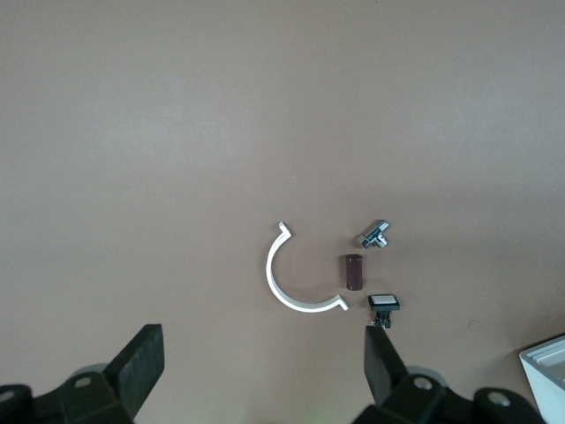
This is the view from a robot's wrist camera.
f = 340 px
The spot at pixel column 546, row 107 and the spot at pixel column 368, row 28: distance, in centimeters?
33.5 centimeters
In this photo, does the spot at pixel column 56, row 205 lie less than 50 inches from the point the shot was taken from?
yes
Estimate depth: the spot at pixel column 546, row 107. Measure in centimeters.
58.4 centimeters
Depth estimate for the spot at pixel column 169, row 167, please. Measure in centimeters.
60.6 centimeters
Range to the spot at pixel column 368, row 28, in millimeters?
564 millimeters
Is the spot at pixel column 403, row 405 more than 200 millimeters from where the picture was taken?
no
